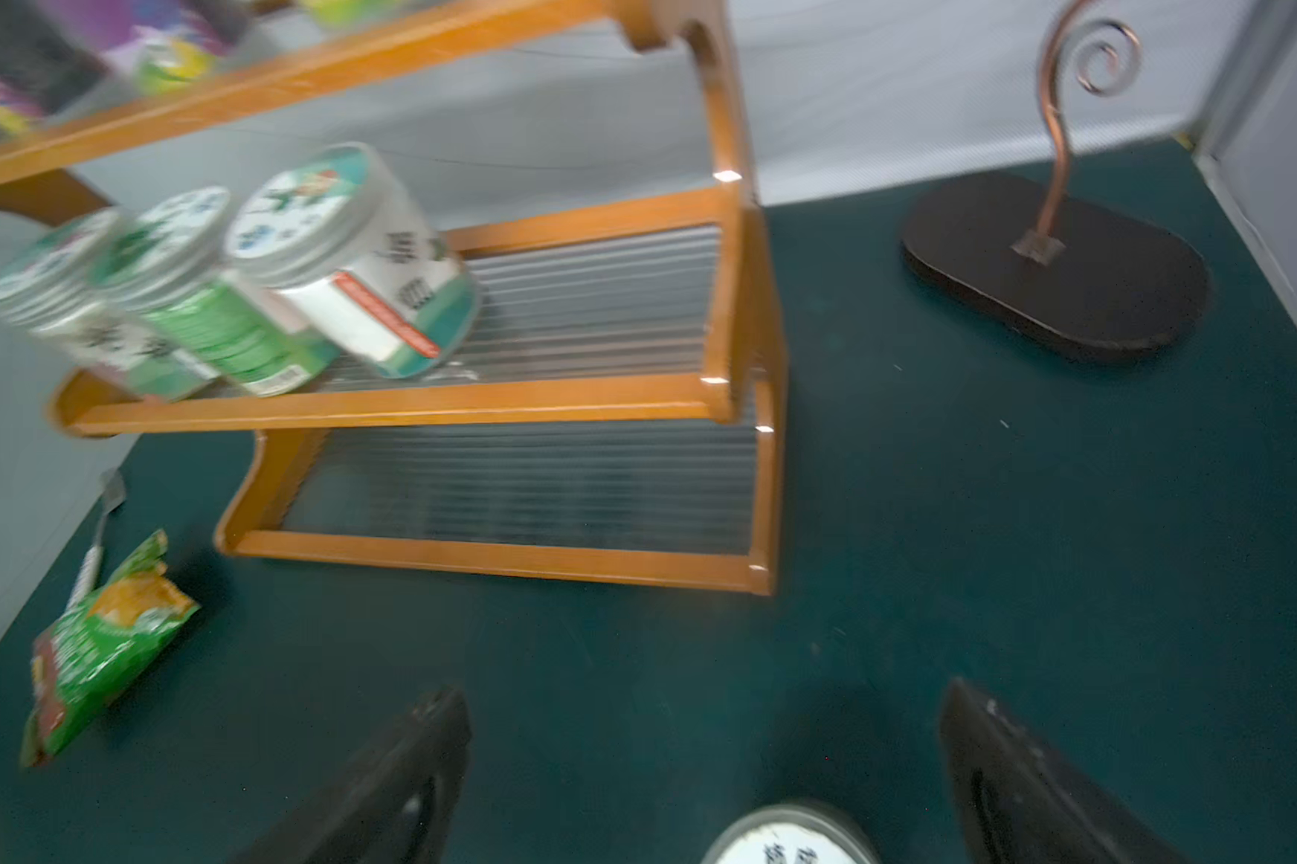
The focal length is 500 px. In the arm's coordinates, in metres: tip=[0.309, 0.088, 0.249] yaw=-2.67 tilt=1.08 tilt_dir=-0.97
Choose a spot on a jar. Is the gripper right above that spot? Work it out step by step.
Jar: at (329, 236)
Spot straight below the gripper: (800, 774)
Gap right in the image ≈ -0.174 m
Gap up in the image ≈ 0.185 m
Image right, in the arm's axes = (cos(yaw), sin(yaw)) = (cos(-2.67), sin(-2.67)) = (-0.891, -0.454)
Image up, in the arm's axes = (-sin(yaw), cos(yaw)) = (0.454, -0.891)
Move = gap right * image right + gap up * image up = -0.174 * (-0.891, -0.454) + 0.185 * (0.454, -0.891) = (0.239, -0.086) m
New position = tip + move = (0.309, 0.088) + (0.239, -0.086) = (0.548, 0.002) m
Length of the move = sqrt(0.239^2 + (-0.086)^2) = 0.254 m
Lined up (within 0.02 m)? 0.254 >= 0.02, so no
